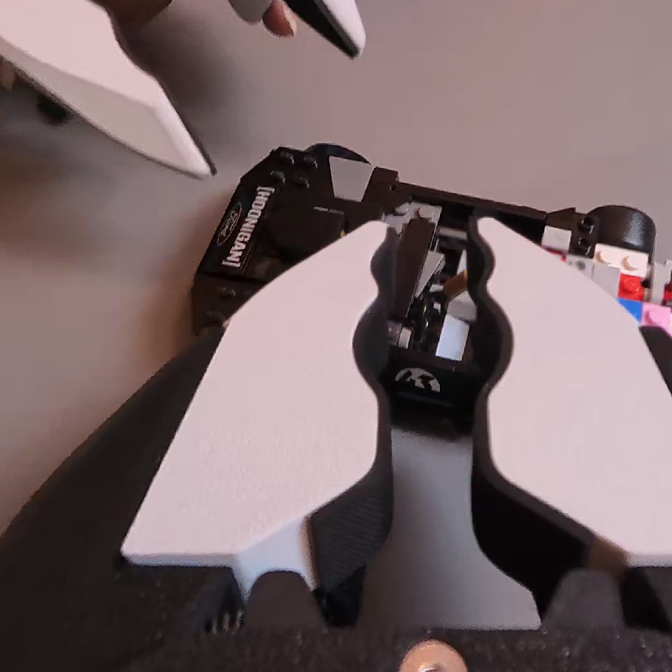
The range from the camera to the car seen at (278, 239) is 0.170 m.
From the look of it, the spot at (298, 343) is 0.095 m from the camera.
Between the spot at (604, 259) and the spot at (467, 103), the lens is nearest to the spot at (604, 259).
The spot at (581, 379) has a depth from the camera of 0.081 m.
